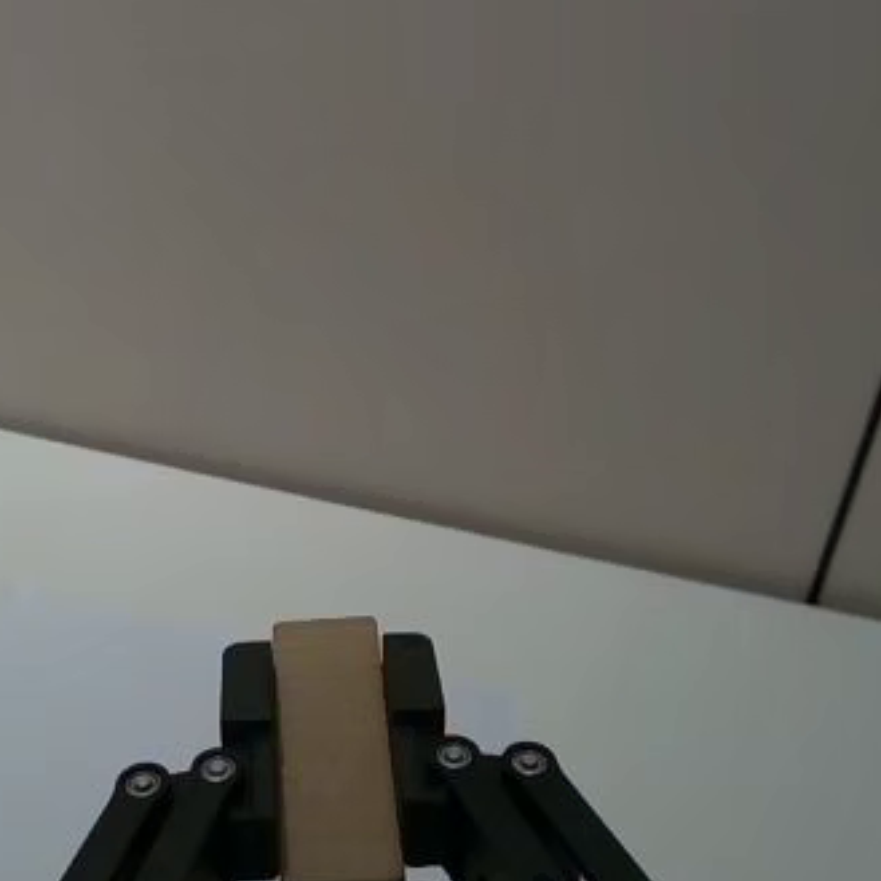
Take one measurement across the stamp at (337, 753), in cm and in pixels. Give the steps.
Real size ≈ 1.6 cm
Opposite edges: (280, 757), (389, 750)
Size in pixels = √((389 − 280)² + (757 − 750)²) = 109 px
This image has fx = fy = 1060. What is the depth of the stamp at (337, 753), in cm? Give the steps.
Depth = focal length × real size ÷ size in pixels = 1060 × 1.6 ÷ 109 = 15.6 cm
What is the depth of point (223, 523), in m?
0.473
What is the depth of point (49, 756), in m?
0.370
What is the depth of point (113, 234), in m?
0.454
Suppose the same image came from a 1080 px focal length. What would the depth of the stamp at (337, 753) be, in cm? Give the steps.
Depth = focal length × real size ÷ size in pixels = 1080 × 1.6 ÷ 109 = 15.9 cm
